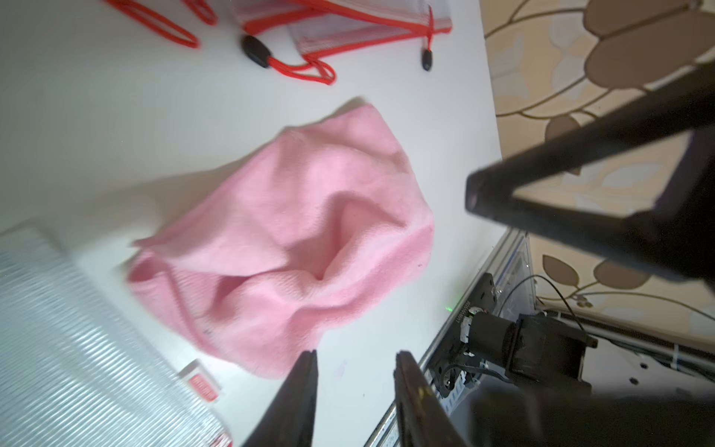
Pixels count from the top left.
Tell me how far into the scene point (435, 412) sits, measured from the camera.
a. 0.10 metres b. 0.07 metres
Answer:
b
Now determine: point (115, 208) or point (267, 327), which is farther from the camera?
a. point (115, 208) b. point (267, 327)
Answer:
b
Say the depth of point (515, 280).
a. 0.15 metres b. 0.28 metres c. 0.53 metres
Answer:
c
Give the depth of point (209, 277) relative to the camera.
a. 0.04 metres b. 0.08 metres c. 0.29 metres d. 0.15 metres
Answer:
d
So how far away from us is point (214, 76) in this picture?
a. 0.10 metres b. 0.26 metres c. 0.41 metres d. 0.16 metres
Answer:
d
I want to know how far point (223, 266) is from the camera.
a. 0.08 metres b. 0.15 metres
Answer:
b
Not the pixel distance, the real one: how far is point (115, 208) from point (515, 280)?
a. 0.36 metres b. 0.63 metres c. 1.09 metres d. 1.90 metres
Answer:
b
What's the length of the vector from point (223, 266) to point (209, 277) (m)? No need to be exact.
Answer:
0.01 metres.
